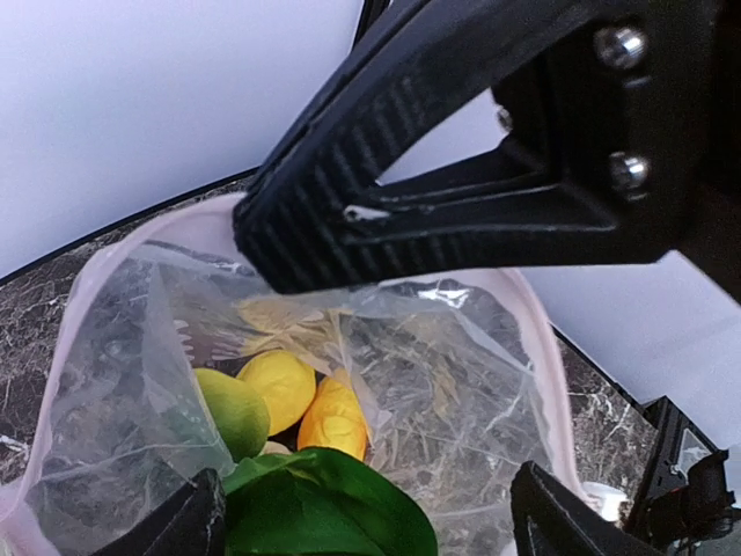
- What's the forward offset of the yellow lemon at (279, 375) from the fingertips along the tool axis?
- Approx. 7.7 in
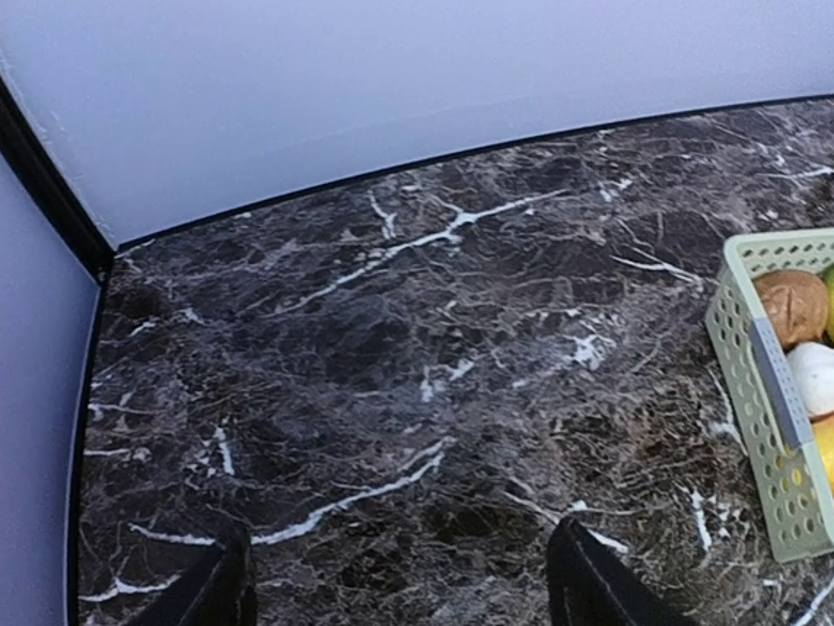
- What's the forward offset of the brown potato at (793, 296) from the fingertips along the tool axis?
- Approx. 6.8 in
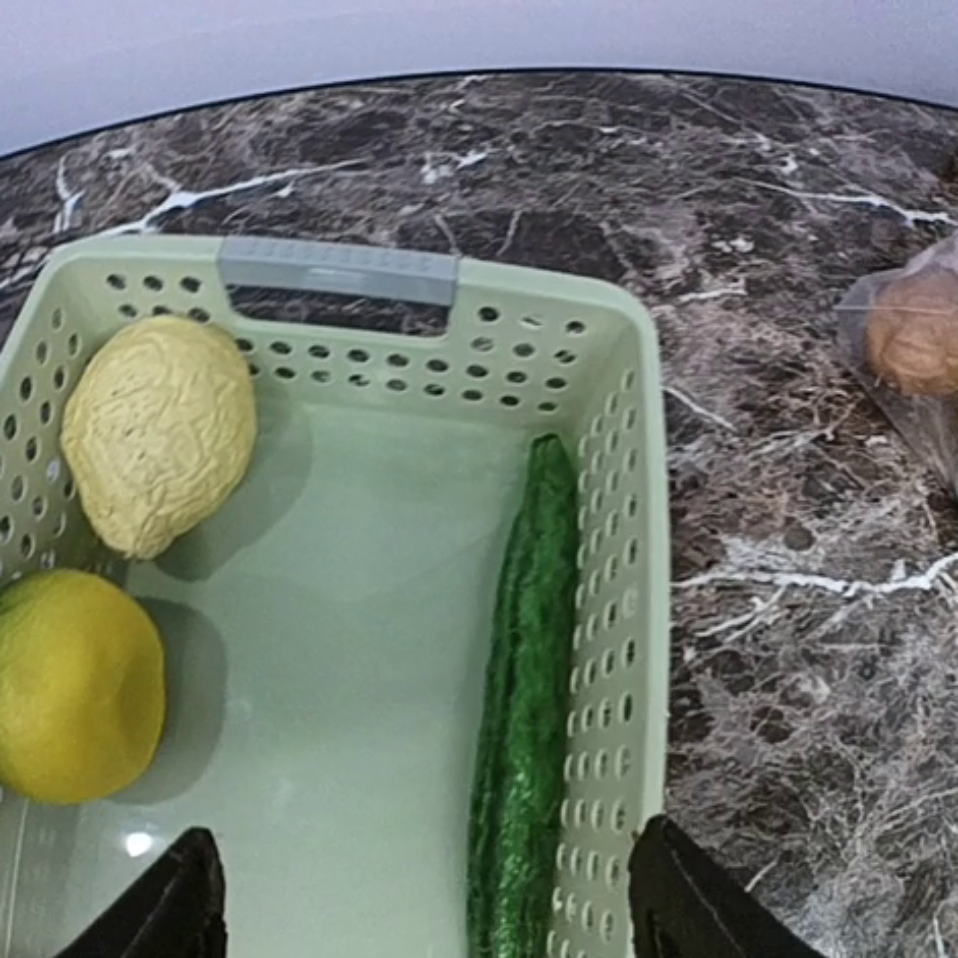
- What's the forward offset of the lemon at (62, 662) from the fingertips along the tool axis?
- Approx. 3.0 in
